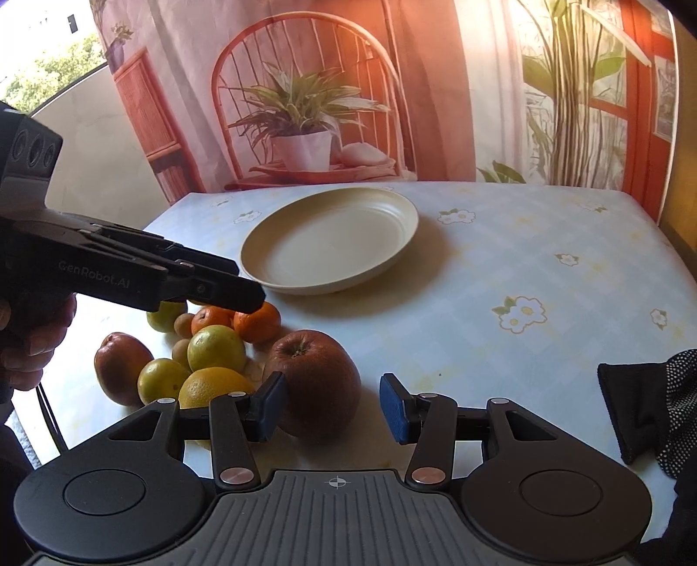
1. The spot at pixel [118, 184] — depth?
Around 898 millimetres
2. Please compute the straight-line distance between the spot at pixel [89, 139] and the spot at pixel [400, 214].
Around 1068 millimetres
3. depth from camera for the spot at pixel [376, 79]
Around 443 millimetres
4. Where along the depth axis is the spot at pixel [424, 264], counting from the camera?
Around 304 millimetres
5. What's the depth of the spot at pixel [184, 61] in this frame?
Around 508 millimetres
